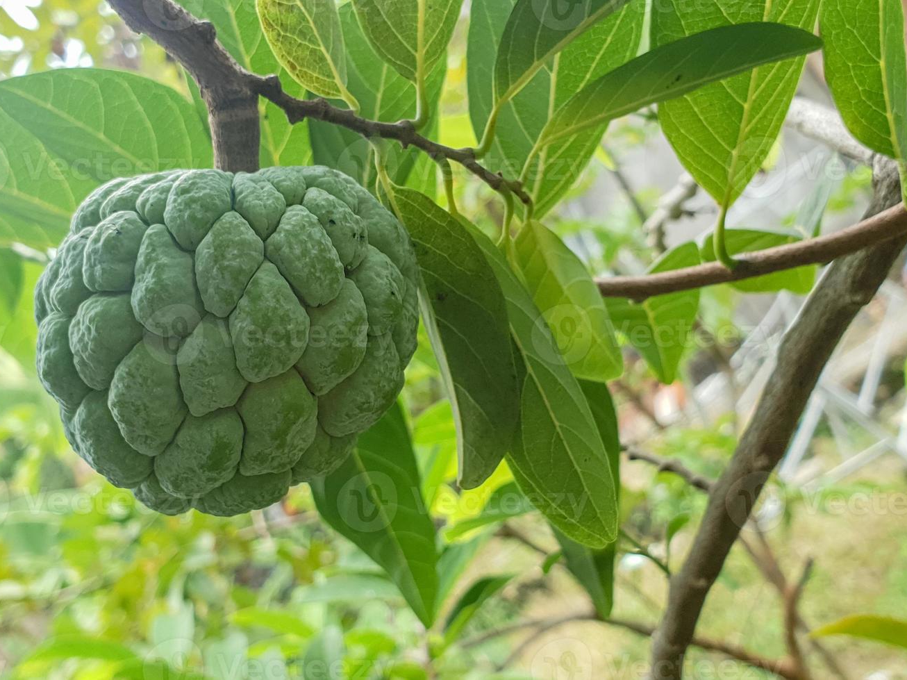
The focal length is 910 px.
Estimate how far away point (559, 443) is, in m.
0.231
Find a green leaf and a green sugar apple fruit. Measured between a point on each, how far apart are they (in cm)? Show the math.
Green leaf: pixel (555, 426), depth: about 23.1 cm
Green sugar apple fruit: pixel (224, 330), depth: about 18.5 cm
Difference across the image: about 7.5 cm
Depth difference = 23.1 - 18.5 = 4.6 cm
Straight-line distance = sqrt(difference across the image^2 + depth difference^2) = sqrt(7.5^2 + 4.6^2) = 8.8 cm
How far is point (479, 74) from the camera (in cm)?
25.2
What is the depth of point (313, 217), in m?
0.191
